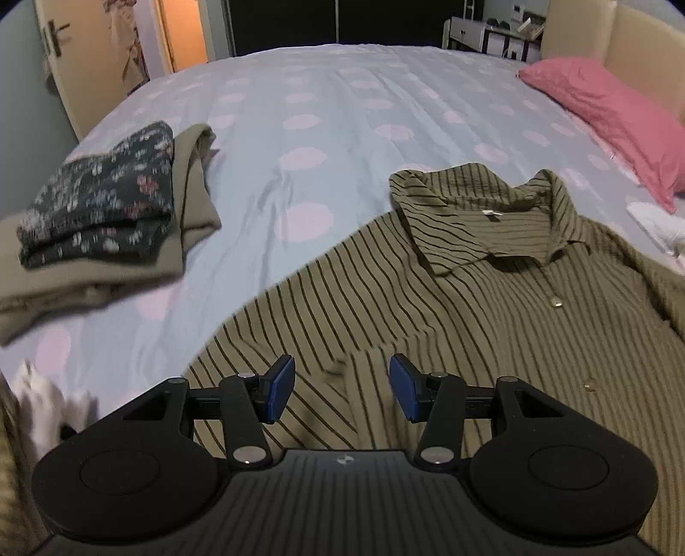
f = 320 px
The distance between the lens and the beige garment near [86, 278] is 26.8 centimeters.
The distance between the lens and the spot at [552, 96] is 79.8 centimeters.
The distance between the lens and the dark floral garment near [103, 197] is 27.7 centimeters.
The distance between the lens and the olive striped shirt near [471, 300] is 30.0 centimeters.
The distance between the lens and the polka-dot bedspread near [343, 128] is 55.2 centimeters.
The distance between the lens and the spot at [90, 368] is 25.8 centimeters.
